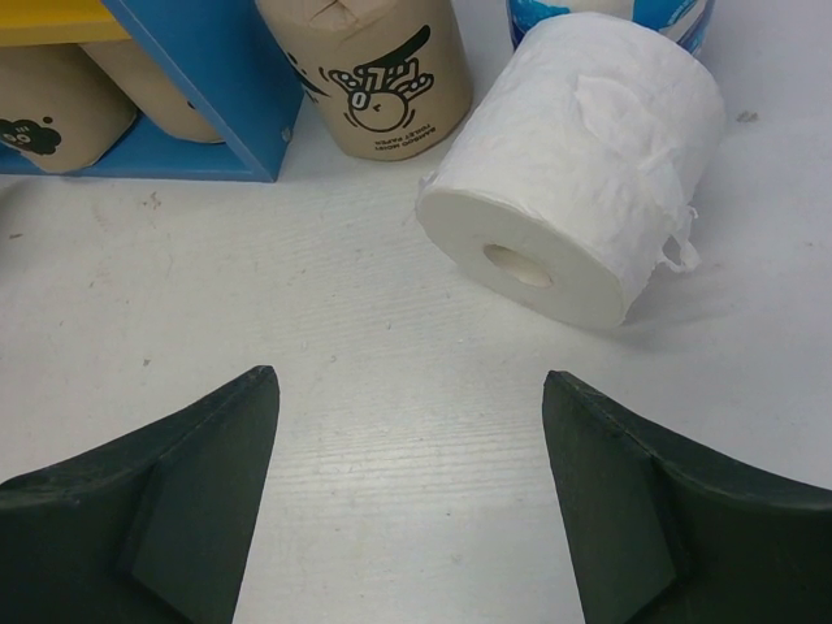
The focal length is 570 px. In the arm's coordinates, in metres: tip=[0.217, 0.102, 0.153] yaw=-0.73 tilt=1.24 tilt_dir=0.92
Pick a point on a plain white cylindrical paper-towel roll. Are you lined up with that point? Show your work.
Plain white cylindrical paper-towel roll: at (555, 194)
Spot straight below the gripper: (487, 450)
Error right in the picture ≈ 0.043 m
Error up in the picture ≈ 0.082 m
Picture right, in the arm's axes = (cos(yaw), sin(yaw)) = (cos(-0.73), sin(-0.73)) = (0.745, -0.667)
Picture up, in the arm's axes = (-sin(yaw), cos(yaw)) = (0.667, 0.745)
Move = error right × picture right + error up × picture up = 0.043 × (0.745, -0.667) + 0.082 × (0.667, 0.745) = (0.087, 0.032) m
New position = tip + move = (0.217, 0.102) + (0.087, 0.032) = (0.304, 0.134) m
Distance to move = √(0.087² + 0.032²) = 0.093 m
Lined up (within 0.02 m)? 0.093 ≥ 0.02, so no
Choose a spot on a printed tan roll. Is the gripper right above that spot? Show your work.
Printed tan roll: at (376, 52)
Spot straight below the gripper: (487, 450)
Error right in the picture ≈ -0.037 m
Error up in the picture ≈ 0.191 m
Picture right, in the arm's axes = (cos(yaw), sin(yaw)) = (cos(-0.73), sin(-0.73)) = (0.745, -0.667)
Picture up, in the arm's axes = (-sin(yaw), cos(yaw)) = (0.667, 0.745)
Move = error right × picture right + error up × picture up = -0.037 × (0.745, -0.667) + 0.191 × (0.667, 0.745) = (0.100, 0.167) m
New position = tip + move = (0.217, 0.102) + (0.100, 0.167) = (0.317, 0.269) m
Distance to move = √(0.100² + 0.167²) = 0.195 m
Lined up (within 0.02 m)? 0.195 ≥ 0.02, so no
